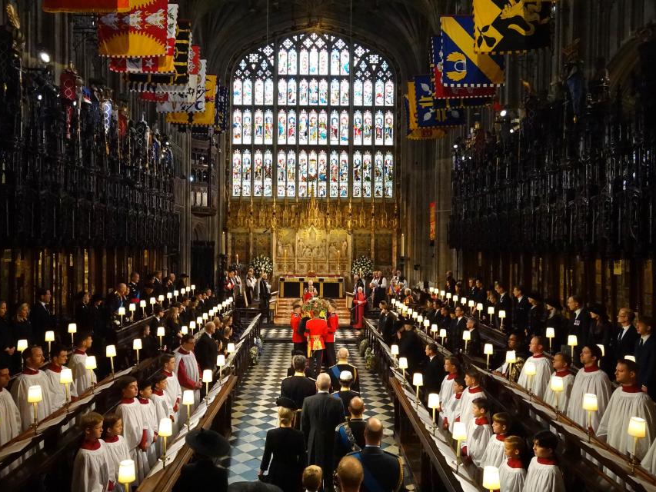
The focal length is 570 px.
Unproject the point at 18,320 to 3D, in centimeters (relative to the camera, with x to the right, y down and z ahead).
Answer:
(-535, 128, 977)

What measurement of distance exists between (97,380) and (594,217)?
10121 mm

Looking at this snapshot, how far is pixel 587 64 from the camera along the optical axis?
15.1 metres

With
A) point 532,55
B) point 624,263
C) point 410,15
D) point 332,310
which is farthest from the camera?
point 410,15

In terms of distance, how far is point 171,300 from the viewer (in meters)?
19.5

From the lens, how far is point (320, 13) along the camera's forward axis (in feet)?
108

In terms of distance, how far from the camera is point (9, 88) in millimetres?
10388

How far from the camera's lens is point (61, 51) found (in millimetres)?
15961

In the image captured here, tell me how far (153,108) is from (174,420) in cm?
1993

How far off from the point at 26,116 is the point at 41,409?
280 inches

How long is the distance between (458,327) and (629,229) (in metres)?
3.87

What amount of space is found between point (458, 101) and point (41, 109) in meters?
11.1

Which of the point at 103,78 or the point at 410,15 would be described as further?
the point at 410,15

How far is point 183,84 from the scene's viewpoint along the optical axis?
16178mm

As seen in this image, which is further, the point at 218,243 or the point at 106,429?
the point at 218,243

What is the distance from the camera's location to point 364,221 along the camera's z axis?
112 ft

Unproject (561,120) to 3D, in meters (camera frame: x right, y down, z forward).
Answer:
(5.58, -3.00, 13.81)

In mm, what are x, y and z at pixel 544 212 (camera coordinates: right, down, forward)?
(5456, -846, 14594)

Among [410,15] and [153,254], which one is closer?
[153,254]

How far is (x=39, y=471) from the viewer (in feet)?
17.8

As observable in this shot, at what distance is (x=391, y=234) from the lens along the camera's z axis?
3425 centimetres

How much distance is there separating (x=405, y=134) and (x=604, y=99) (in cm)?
2218

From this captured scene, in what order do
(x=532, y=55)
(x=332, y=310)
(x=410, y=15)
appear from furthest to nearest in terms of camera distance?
(x=410, y=15), (x=532, y=55), (x=332, y=310)
